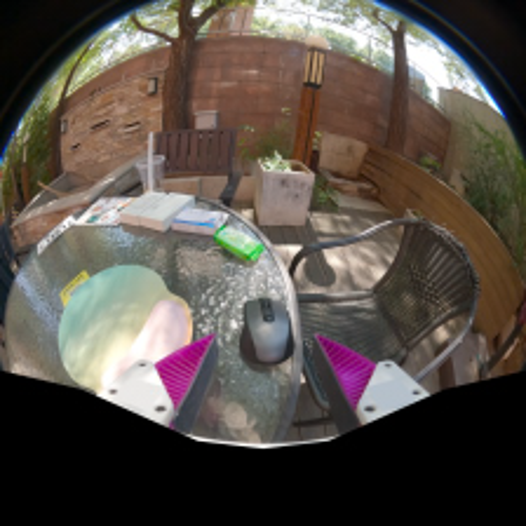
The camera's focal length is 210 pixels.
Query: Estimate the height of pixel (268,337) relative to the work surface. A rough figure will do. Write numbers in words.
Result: Three centimetres.
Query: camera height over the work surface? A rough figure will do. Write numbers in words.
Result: Twenty-three centimetres.
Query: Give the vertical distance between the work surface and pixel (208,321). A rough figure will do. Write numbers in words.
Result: Zero centimetres.
